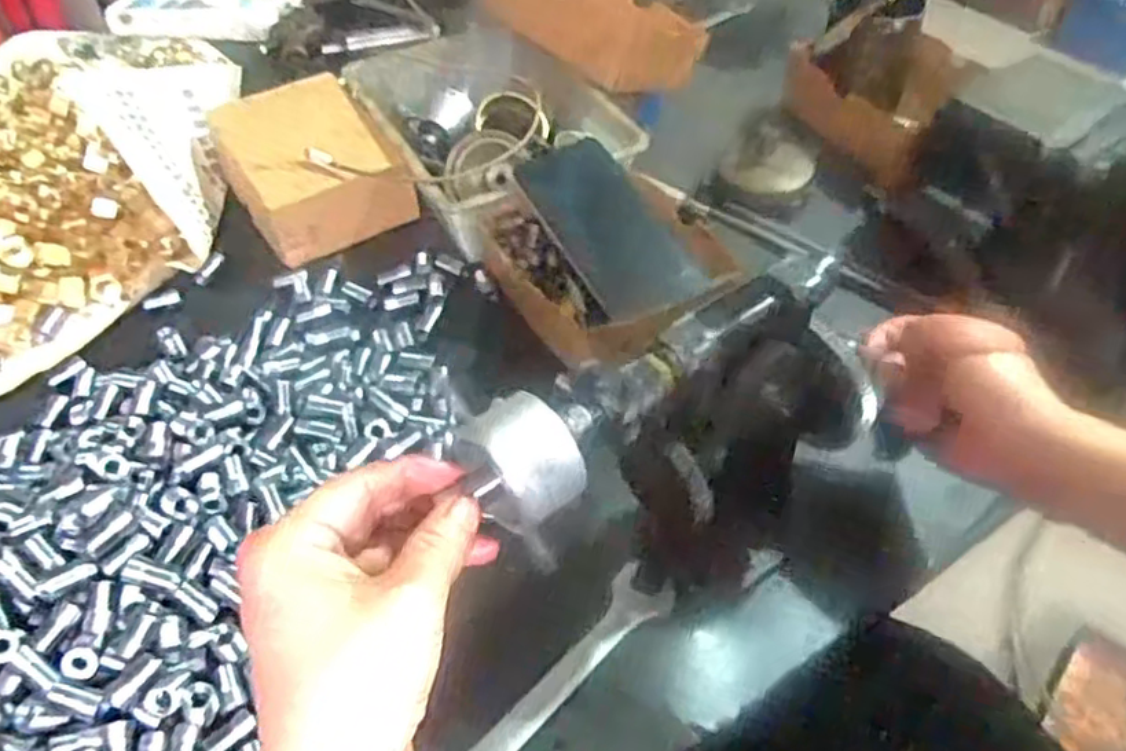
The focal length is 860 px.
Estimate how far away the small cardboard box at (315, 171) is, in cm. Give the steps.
Edge pixels: (280, 85), (351, 249)
True span ≈ 14.7 cm
Apparent span = √((351 − 280)² + (249 − 85)²) = 179 px
Distance = focal length × true span / apparent span = 860 × 14.7 / 179 = 70.6 cm
